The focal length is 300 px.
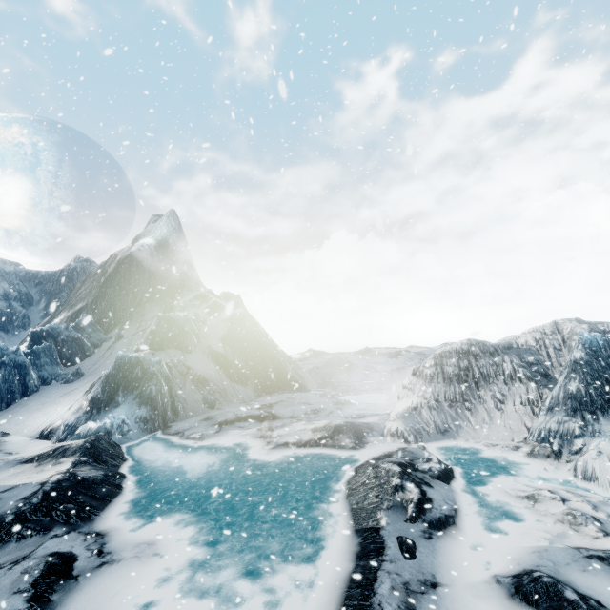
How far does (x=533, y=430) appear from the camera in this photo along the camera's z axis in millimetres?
15188

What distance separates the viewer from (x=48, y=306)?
69.2 meters

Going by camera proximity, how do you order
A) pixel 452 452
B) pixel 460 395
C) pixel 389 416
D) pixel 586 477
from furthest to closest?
1. pixel 389 416
2. pixel 460 395
3. pixel 452 452
4. pixel 586 477

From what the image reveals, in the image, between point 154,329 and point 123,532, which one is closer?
point 123,532

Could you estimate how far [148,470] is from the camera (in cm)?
1594

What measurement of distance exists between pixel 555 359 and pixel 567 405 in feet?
17.2

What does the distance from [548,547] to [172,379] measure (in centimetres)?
2864

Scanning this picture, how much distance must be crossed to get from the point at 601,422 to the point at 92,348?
46664mm

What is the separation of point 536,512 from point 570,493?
1769 millimetres

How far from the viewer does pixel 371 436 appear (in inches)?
691

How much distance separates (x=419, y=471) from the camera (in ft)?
39.3

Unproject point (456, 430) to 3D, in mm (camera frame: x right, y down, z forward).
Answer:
(8389, 6960, 16938)

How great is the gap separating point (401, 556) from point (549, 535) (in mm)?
4274

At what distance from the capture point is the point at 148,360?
92.3 feet

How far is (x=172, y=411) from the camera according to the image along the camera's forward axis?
25578 mm

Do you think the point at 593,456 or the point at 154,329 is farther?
the point at 154,329

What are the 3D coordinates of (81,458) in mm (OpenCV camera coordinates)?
(-11261, 7756, 15367)

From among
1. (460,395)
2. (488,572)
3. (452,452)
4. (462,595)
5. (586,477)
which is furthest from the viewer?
(460,395)

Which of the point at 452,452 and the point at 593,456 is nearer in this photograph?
the point at 593,456

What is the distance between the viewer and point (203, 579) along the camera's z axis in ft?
26.3

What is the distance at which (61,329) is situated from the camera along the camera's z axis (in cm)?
3694

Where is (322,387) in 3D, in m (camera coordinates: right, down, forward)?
(2.23, 10.43, 38.59)

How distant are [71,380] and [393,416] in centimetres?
3129
